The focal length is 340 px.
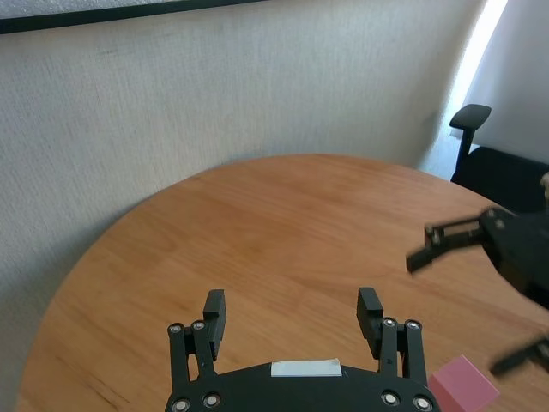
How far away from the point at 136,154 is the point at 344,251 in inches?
12.24

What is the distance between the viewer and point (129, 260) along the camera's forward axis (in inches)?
15.96

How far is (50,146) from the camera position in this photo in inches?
15.30

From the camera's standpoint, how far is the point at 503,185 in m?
1.170

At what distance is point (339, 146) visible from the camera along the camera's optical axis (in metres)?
0.836

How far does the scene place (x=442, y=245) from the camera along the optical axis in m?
0.240

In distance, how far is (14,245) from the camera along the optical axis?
0.407 metres

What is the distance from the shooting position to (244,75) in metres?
0.539

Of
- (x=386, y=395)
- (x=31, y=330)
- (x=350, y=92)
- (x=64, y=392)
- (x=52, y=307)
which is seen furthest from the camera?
(x=350, y=92)

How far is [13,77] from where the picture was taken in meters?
0.338

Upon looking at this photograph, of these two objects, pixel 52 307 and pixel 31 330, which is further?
pixel 31 330

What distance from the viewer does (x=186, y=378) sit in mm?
118

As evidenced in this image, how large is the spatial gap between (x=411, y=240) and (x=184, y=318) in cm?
28.5

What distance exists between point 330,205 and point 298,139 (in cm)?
27.0

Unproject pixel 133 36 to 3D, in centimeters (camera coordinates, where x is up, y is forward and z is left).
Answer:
(20.7, 40.0, 16.4)

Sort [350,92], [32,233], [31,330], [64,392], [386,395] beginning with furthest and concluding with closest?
[350,92] > [31,330] > [32,233] > [64,392] > [386,395]

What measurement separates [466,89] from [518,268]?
4.187 feet

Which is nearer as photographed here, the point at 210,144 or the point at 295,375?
the point at 295,375

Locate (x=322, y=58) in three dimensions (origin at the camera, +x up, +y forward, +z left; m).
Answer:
(0.293, 0.652, -0.102)

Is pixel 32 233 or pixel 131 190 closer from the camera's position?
pixel 32 233

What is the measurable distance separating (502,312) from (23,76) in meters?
0.545

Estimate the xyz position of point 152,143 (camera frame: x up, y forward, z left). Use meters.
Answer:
(0.094, 0.479, 0.169)

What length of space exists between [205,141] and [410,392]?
19.39 inches
